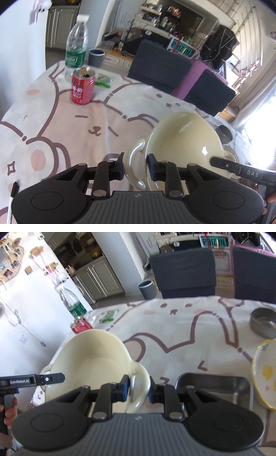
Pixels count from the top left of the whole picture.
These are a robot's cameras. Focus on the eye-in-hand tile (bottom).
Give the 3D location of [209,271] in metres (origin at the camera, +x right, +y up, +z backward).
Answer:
(0.418, 0.448, -0.554)

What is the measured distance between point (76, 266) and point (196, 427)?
3.266 m

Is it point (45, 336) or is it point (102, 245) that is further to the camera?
point (102, 245)

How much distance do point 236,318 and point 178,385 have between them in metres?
0.265

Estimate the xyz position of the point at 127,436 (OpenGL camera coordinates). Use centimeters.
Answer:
(-0.4, -3.5, -4.4)

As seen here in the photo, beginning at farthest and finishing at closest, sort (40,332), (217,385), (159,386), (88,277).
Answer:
1. (88,277)
2. (40,332)
3. (217,385)
4. (159,386)

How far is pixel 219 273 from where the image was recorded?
1283 millimetres

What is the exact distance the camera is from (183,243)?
1190 millimetres

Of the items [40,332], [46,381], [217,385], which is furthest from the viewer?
[40,332]

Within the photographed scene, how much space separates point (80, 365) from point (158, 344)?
206mm

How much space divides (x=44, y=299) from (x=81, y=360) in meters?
0.941

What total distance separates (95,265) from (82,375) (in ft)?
7.801

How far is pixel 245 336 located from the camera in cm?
23.6

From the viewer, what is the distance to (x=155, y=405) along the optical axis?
0.239 meters

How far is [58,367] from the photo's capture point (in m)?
0.182

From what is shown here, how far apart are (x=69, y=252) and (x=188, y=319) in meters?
3.263

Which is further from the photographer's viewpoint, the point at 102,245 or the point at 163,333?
the point at 102,245

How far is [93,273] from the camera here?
6.641ft

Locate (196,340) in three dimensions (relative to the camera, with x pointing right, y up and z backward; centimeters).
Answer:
(14.5, 2.1, -29.4)

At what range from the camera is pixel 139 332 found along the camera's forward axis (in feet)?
1.271

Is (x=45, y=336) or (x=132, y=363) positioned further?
(x=45, y=336)

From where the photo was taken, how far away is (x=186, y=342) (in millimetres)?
302

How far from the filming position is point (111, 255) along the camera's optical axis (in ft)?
5.274
